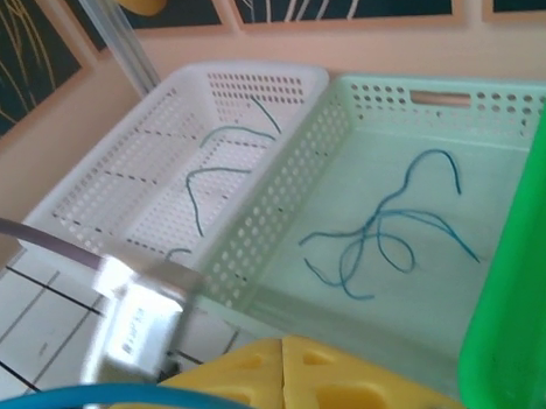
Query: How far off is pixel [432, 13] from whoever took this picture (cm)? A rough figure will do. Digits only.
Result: 53
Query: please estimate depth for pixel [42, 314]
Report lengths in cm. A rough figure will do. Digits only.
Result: 58
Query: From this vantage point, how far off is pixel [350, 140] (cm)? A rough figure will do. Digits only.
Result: 60
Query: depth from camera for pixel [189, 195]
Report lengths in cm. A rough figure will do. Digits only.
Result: 63
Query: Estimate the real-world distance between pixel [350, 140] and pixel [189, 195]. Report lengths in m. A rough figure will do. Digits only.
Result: 0.23
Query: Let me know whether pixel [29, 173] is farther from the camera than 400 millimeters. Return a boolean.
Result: true
